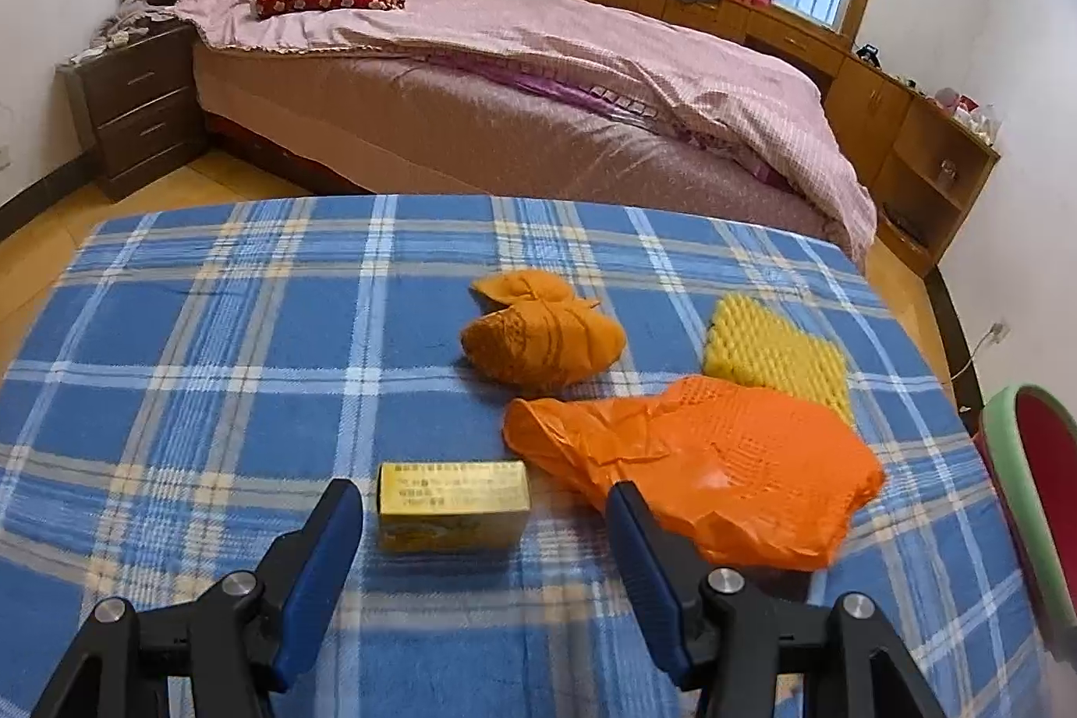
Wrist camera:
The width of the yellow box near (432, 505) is 1.5 inches.
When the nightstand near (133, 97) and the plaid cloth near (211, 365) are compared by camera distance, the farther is the nightstand.
